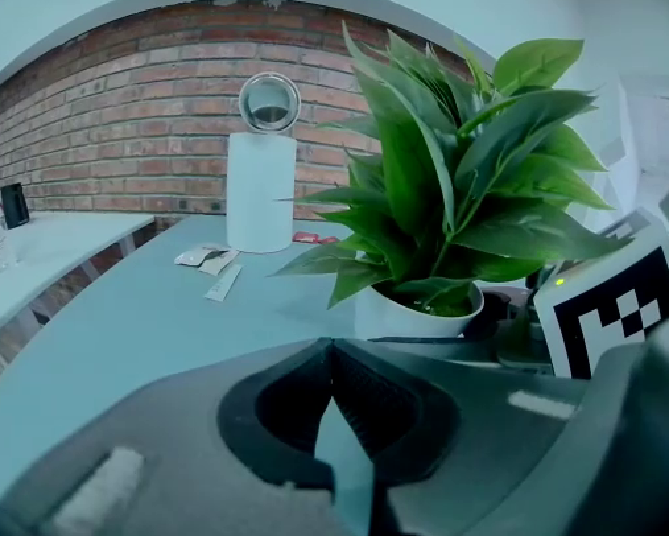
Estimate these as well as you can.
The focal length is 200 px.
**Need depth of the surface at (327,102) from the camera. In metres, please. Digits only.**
0.444

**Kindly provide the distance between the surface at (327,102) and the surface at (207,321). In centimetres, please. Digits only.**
59.1

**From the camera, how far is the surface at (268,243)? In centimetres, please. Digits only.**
35.4

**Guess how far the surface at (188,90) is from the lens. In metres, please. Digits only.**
0.339

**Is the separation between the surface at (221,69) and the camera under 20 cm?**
nope

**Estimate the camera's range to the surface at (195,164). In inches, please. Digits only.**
17.6

